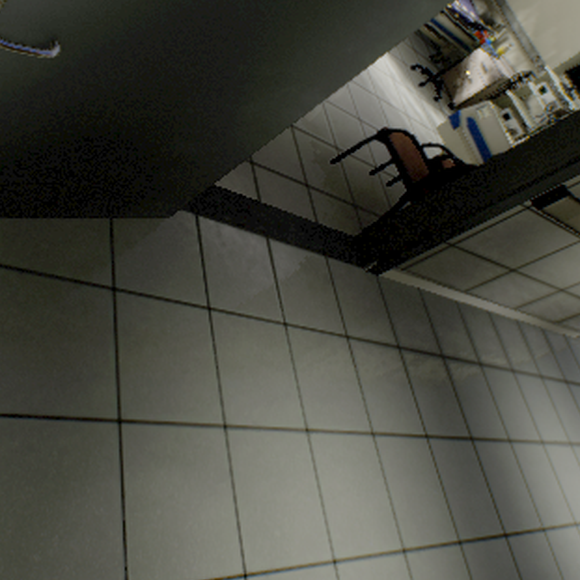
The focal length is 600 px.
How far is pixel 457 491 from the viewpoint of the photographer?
3.63m

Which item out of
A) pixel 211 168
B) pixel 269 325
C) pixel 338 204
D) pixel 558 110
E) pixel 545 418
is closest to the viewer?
pixel 211 168

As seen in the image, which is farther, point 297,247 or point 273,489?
point 297,247

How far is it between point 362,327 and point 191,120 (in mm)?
2003

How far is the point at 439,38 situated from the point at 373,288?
4.76m

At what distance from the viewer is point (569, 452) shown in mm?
5010

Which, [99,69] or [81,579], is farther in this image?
[81,579]

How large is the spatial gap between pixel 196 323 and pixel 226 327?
0.58ft

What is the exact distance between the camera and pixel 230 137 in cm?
213

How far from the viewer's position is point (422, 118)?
20.1 feet

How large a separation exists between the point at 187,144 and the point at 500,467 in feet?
9.96

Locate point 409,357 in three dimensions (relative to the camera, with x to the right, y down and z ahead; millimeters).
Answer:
(688, 361, 3854)

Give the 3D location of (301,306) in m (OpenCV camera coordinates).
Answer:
(0.04, 0.06, 3.24)

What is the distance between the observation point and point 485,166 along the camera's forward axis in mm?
3384

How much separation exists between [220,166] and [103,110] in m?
0.77

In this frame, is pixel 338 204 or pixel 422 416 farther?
pixel 338 204

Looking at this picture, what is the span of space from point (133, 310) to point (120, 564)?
855mm

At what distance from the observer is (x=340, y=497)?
2.89 metres

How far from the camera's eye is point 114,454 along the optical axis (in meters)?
2.10

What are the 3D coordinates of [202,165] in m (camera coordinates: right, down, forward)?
(-0.35, -0.49, 2.27)

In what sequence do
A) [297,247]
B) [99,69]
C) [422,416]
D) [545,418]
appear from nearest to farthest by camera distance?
1. [99,69]
2. [297,247]
3. [422,416]
4. [545,418]

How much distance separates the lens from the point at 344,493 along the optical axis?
292cm

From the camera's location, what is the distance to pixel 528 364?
520 cm
